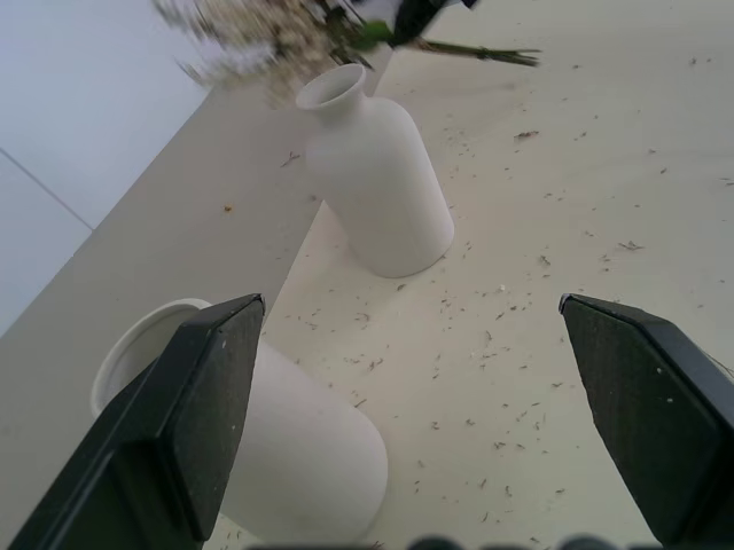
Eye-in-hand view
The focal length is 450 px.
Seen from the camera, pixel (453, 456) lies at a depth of 23.6cm.
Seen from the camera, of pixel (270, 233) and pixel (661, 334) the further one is pixel (270, 233).
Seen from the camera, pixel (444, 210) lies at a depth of 32.4cm.
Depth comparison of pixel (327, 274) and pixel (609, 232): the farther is pixel (327, 274).
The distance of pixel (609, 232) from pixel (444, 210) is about 10.8cm.
